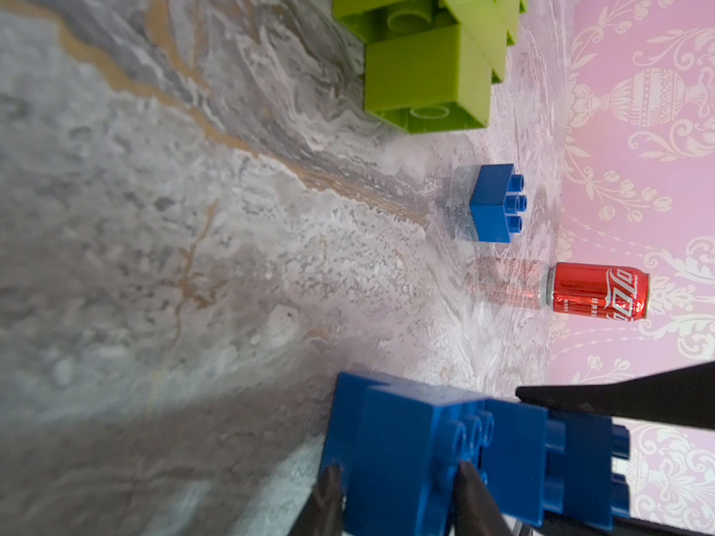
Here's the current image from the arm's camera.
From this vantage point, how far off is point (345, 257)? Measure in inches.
4.7 in
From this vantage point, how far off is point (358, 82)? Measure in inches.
4.7 in
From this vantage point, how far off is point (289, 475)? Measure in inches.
4.2 in
